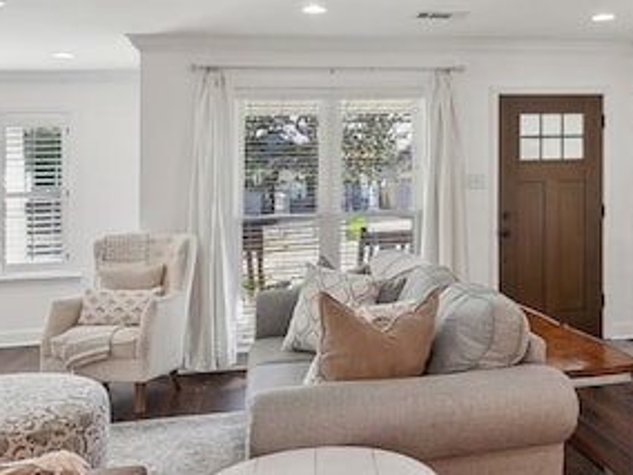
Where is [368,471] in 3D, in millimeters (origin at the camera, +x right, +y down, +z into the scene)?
(145, 597, 1837)

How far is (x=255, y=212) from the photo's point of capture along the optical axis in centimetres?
541

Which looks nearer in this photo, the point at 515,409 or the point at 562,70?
the point at 515,409

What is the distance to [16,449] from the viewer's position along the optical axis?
2793mm

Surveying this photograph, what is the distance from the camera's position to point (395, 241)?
5.51 m

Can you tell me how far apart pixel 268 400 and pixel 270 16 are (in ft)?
10.3

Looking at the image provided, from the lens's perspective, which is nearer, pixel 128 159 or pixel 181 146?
pixel 181 146

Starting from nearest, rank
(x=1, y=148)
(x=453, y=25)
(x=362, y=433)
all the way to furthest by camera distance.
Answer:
(x=362, y=433) < (x=453, y=25) < (x=1, y=148)

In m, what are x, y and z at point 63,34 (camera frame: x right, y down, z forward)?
(-1.77, -1.47, 5.18)

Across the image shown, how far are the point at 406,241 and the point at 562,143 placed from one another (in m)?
1.51

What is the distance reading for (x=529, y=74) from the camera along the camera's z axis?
17.5 feet

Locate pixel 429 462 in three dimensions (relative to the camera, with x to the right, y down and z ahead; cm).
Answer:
(35, 67, 210)

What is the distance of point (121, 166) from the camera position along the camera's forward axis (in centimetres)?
672

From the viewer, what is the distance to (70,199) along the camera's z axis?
264 inches

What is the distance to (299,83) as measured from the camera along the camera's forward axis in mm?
5296

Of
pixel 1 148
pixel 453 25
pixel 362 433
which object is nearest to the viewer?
pixel 362 433

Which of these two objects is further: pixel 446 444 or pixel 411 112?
pixel 411 112

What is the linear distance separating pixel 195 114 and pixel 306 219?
113 centimetres

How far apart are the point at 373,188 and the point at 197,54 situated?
5.45ft

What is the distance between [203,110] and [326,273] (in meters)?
2.13

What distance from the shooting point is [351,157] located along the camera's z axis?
17.8ft

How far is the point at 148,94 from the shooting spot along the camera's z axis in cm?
528

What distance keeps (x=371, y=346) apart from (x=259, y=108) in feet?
11.2
